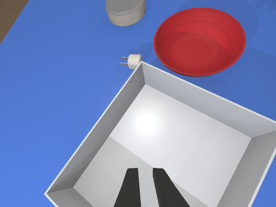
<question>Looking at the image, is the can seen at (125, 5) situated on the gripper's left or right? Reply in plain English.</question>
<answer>Pretty sure it's left.</answer>
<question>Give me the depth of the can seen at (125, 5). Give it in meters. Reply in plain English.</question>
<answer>The can seen at (125, 5) sits about 0.314 m away.</answer>
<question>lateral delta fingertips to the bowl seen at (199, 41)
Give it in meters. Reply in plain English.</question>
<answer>Best guess: 0.120 m right.</answer>
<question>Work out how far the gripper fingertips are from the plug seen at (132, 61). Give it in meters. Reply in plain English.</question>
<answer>Approximately 0.219 m.</answer>
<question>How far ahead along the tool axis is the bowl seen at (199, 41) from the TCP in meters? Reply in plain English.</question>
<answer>0.230 m along the approach axis.</answer>
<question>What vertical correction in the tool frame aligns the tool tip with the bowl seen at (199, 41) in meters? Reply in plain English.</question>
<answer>Moving 0.106 m up aligns it.</answer>
